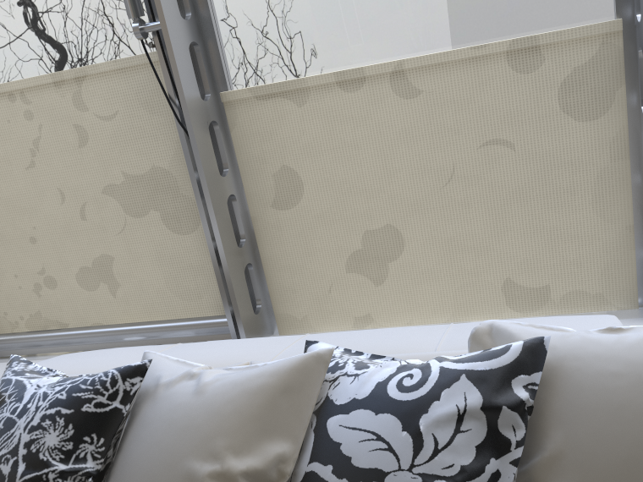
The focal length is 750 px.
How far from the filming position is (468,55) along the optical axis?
103 inches

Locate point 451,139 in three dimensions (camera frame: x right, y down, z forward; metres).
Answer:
(0.47, -0.37, 2.75)

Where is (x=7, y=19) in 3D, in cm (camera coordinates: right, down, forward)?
(-128, -91, 308)

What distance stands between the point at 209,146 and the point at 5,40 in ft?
3.42

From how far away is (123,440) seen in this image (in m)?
1.65

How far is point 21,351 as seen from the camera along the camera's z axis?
3470mm

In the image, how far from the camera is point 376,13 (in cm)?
273

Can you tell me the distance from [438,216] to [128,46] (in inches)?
54.9

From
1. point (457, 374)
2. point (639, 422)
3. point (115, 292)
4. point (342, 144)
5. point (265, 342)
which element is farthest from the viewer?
point (115, 292)

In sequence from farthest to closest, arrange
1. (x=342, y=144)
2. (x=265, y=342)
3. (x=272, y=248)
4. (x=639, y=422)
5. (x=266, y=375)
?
(x=272, y=248) > (x=342, y=144) > (x=265, y=342) > (x=266, y=375) > (x=639, y=422)

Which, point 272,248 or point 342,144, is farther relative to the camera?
point 272,248

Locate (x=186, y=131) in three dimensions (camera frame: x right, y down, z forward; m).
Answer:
(-0.50, -0.40, 2.78)

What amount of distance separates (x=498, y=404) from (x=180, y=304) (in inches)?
83.6

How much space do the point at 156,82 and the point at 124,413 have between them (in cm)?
165

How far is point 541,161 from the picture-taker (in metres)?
2.70

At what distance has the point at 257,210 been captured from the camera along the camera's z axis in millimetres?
3034

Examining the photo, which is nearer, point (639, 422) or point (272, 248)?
point (639, 422)

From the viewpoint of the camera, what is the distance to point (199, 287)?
3226 millimetres

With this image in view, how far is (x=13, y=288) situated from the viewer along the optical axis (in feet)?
11.4

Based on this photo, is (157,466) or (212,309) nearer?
(157,466)

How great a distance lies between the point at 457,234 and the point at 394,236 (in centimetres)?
24

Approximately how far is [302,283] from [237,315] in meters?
0.32

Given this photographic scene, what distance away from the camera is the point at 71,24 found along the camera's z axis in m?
3.02
